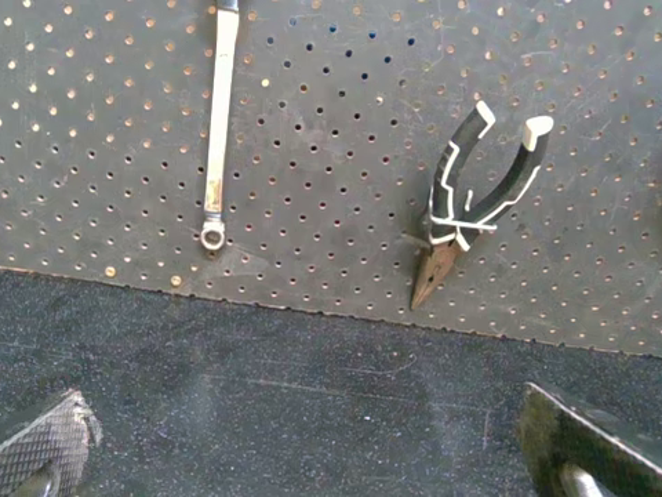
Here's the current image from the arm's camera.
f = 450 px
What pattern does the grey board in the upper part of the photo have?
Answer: It is covered in rows of small round holes.
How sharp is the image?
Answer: Slightly soft and grainy
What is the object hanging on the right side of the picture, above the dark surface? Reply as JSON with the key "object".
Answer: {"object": "pliers"}
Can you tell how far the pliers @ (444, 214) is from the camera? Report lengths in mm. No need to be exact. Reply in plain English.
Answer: From the lens, the pliers @ (444, 214) is about 301 millimetres away.
